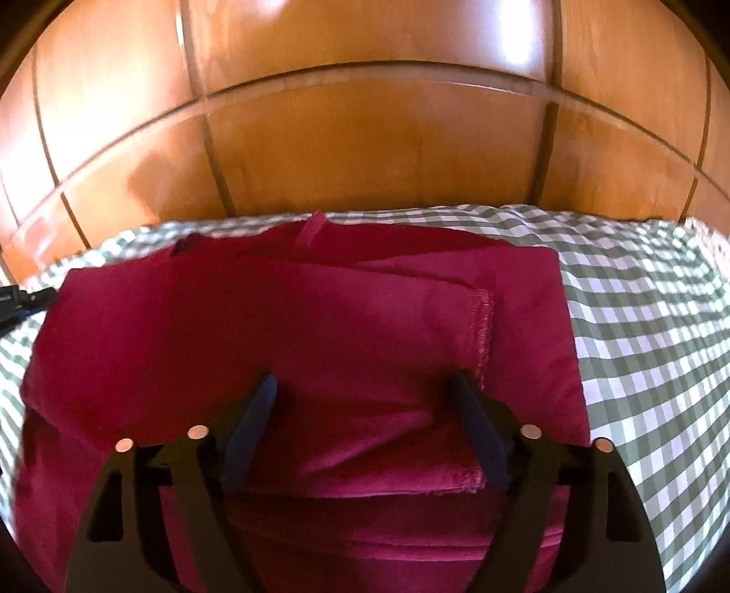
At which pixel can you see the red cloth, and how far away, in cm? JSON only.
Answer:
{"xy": [319, 356], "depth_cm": 11.9}

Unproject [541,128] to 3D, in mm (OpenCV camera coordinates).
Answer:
(202, -208, 229)

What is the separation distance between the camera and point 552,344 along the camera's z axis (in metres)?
0.12

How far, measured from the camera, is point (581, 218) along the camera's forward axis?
254 millimetres

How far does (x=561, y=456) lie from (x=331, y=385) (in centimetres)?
9.0

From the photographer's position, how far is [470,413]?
8.9cm

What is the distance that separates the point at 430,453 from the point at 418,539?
34mm

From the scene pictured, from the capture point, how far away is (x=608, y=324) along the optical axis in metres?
0.15

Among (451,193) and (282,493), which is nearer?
(282,493)

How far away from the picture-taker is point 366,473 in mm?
89

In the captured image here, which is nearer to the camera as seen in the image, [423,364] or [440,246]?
[423,364]

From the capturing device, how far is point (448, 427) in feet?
0.32

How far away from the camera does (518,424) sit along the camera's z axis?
0.07 meters

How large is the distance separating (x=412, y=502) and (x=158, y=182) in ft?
1.47

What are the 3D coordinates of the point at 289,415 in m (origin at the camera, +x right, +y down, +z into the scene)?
(-0.029, 0.041, 0.103)

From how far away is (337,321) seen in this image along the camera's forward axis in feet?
0.42

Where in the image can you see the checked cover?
(638,328)

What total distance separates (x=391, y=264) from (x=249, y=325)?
0.08m

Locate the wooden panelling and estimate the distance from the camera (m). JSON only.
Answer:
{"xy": [365, 150], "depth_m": 0.275}

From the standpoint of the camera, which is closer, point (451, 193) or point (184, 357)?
point (184, 357)
